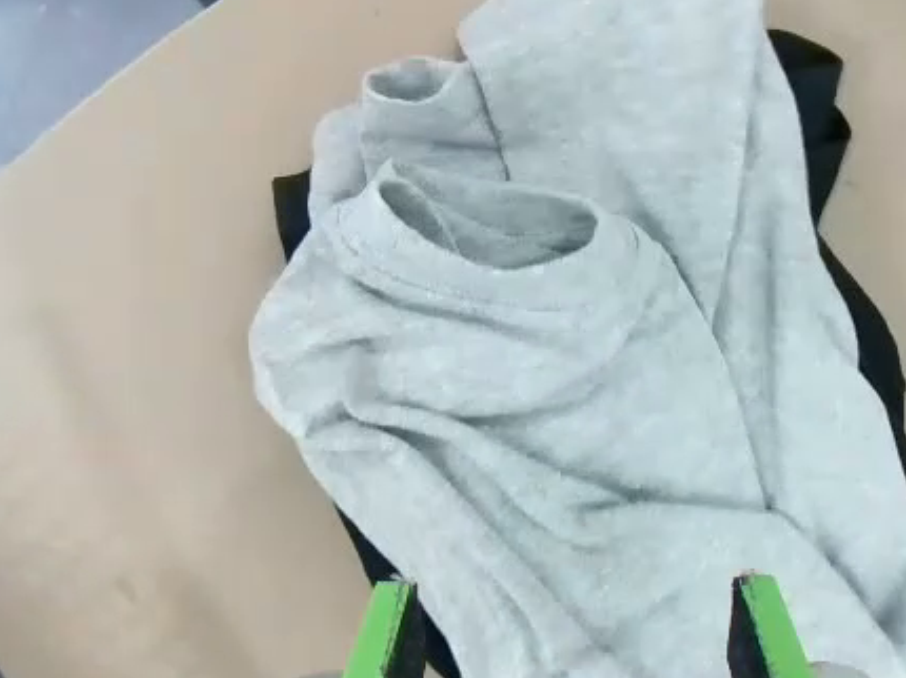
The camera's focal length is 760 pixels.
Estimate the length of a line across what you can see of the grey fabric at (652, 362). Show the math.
Actual span: about 18.2 cm
Edges: (348, 514), (827, 275)
Span in the image = sqrt((827 - 348)^2 + (514 - 275)^2) = 535 px
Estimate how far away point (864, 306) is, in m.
0.287
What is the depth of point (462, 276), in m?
0.215
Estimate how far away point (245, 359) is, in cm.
28.4
